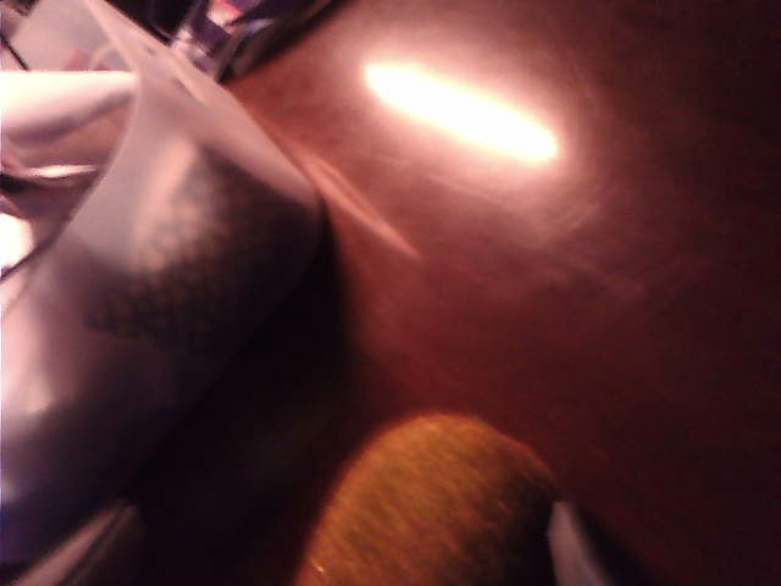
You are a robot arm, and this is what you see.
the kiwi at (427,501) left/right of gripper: right
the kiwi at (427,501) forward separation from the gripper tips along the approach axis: 1.3 cm
